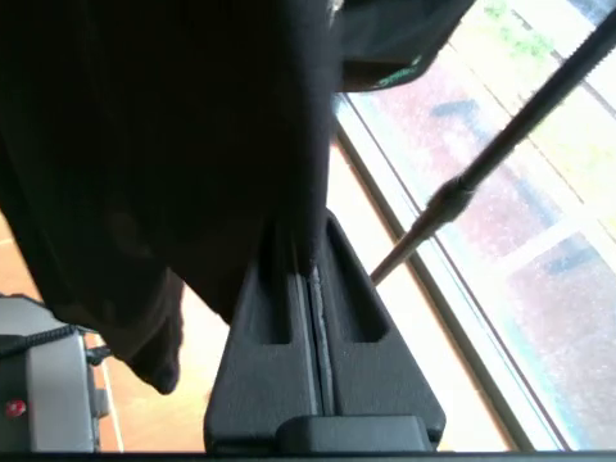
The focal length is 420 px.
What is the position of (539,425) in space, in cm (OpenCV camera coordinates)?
(60.4, 51.1, 114.4)

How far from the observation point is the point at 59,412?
2.272 ft

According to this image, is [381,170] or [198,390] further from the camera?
[381,170]

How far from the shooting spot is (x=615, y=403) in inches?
43.74

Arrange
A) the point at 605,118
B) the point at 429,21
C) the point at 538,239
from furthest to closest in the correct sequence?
1. the point at 538,239
2. the point at 605,118
3. the point at 429,21

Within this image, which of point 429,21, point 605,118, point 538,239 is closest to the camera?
point 429,21

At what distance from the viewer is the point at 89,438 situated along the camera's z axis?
69.0 cm

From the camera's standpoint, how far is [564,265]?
109.5 cm

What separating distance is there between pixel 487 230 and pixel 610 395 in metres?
0.505

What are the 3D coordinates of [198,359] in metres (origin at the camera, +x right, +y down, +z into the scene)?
(-0.280, 0.327, 1.022)

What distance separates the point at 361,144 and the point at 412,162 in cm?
18.0

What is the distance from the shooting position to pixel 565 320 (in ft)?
3.767

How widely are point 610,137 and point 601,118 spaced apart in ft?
0.142

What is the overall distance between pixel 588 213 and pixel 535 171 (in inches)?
5.90

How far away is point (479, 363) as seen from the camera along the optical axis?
1.176 meters

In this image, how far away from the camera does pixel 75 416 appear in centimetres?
69.7

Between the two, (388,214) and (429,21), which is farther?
(388,214)

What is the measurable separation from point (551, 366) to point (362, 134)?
898 millimetres

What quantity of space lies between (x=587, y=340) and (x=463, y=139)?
0.609m

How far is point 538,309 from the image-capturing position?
120.6cm

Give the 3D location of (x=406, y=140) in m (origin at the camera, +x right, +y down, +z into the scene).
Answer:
(0.322, -0.303, 1.424)

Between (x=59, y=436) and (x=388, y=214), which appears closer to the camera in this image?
(x=59, y=436)

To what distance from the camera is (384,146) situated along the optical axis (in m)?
1.442
